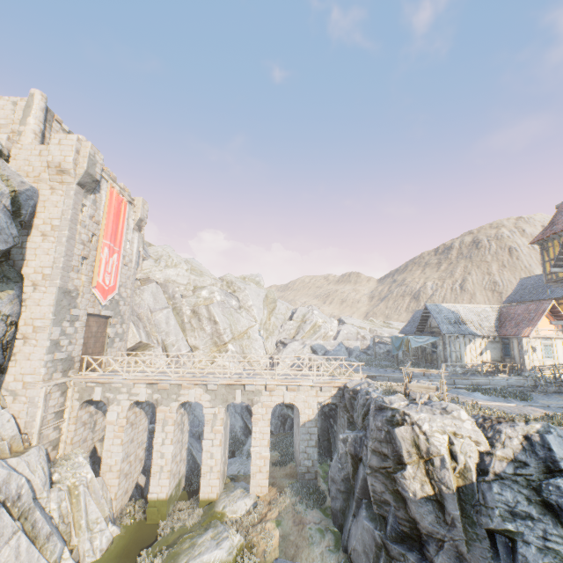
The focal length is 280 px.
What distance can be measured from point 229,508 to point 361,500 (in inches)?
321

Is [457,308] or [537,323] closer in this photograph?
[537,323]

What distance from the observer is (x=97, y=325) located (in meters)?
20.5

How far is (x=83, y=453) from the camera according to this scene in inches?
717

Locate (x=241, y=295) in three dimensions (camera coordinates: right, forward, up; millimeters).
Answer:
(-5799, 40781, -1975)

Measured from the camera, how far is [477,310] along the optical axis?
28500 millimetres

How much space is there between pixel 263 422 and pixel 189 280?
77.9 ft

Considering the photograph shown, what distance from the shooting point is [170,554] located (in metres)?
12.9

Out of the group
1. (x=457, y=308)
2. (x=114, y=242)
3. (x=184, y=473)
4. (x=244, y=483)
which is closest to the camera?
(x=244, y=483)

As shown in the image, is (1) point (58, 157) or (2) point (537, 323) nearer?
(1) point (58, 157)

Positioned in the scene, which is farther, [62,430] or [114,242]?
[114,242]

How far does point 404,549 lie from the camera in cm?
983

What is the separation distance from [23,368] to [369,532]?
18.9 meters

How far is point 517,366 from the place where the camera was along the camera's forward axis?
2367 centimetres

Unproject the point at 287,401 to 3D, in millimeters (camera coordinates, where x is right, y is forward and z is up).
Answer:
(368, 18094, -7718)

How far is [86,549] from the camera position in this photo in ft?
45.9

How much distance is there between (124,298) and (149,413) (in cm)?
952

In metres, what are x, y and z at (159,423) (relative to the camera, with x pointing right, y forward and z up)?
(-7.60, 17.56, -8.86)

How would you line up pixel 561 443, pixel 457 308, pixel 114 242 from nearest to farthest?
pixel 561 443
pixel 114 242
pixel 457 308

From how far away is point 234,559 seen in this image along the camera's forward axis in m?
12.7

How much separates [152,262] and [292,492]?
28044 mm

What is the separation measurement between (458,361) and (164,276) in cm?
3265

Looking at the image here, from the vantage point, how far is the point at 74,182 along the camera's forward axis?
57.3 ft
